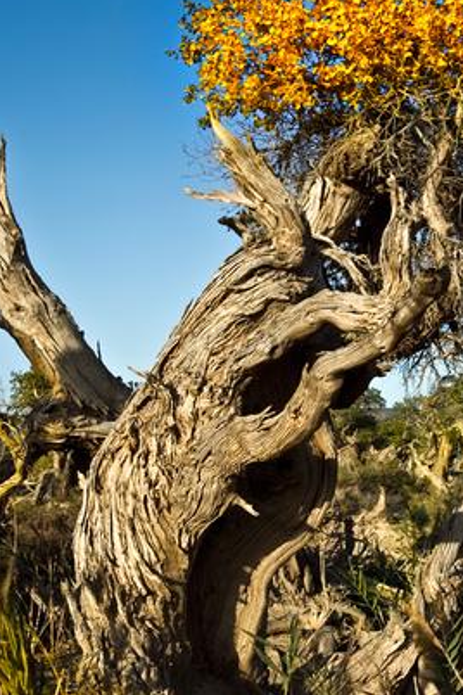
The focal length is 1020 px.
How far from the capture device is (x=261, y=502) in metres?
6.67

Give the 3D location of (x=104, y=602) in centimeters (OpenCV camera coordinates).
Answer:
(-66, 133, 536)

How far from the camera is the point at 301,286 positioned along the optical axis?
6.21 metres

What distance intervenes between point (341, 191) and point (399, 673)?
348 centimetres

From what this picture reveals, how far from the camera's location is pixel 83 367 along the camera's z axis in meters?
7.41

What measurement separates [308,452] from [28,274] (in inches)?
95.6

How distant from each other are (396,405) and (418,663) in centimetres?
2455

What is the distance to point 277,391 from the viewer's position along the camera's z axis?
672 centimetres

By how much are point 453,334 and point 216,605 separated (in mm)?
2739

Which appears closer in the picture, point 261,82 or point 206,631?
point 206,631

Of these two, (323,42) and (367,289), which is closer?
(367,289)

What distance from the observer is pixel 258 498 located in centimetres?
667

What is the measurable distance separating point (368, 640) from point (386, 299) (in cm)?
215

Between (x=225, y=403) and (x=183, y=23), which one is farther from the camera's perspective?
(x=183, y=23)

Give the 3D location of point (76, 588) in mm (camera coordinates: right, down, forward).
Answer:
(-794, 1241, 5301)

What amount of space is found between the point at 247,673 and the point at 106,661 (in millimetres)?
1492

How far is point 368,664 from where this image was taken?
599 cm

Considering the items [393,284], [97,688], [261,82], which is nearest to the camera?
[97,688]

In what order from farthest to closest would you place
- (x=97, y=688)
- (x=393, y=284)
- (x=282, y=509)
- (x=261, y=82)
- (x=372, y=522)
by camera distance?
(x=372, y=522) → (x=261, y=82) → (x=282, y=509) → (x=393, y=284) → (x=97, y=688)

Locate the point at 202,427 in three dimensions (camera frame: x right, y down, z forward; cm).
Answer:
(-16, 46, 593)

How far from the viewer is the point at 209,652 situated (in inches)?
245

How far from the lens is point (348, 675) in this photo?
6.02 meters

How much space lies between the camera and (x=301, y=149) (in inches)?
330
